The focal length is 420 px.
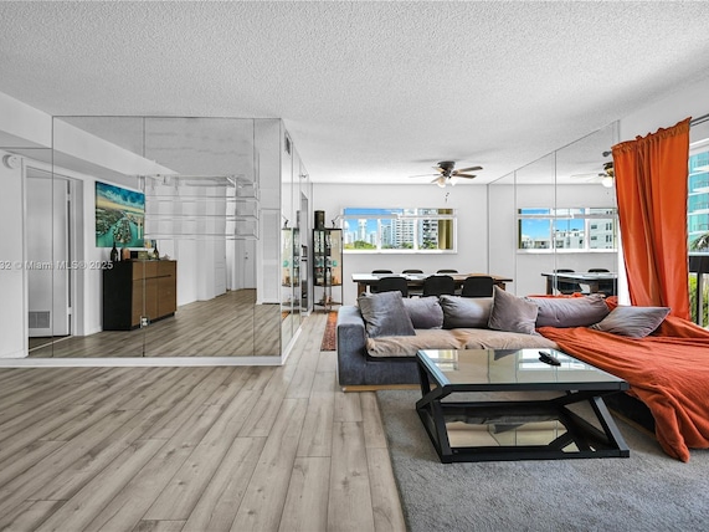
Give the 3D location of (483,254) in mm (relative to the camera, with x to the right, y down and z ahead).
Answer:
(2717, -248, 8763)

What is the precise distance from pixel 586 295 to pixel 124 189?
17.6 ft

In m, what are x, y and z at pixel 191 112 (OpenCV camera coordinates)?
(-1.64, -1.55, 4.18)

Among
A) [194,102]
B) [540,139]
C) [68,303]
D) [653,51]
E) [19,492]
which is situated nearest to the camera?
[19,492]

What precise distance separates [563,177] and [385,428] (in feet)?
15.3

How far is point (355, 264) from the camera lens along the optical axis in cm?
872

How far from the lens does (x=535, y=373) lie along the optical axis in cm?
263

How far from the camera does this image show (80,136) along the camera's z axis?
14.3ft

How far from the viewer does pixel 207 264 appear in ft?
14.3

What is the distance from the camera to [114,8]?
2.43 meters

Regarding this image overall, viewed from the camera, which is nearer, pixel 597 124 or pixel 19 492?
pixel 19 492

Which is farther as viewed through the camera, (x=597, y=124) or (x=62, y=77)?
(x=597, y=124)

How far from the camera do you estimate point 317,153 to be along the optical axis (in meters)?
6.04

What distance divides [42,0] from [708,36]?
4174 millimetres

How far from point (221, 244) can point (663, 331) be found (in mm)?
4218

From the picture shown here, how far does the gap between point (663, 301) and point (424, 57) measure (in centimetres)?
308

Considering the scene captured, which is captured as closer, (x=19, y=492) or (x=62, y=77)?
(x=19, y=492)

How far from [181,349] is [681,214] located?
4.92m

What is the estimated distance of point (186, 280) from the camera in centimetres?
436

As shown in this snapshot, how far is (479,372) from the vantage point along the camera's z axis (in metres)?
2.67

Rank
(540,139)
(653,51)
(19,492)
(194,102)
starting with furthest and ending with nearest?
(540,139)
(194,102)
(653,51)
(19,492)

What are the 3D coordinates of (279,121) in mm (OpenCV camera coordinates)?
(-789, -1532, 4393)

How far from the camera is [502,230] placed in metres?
8.43
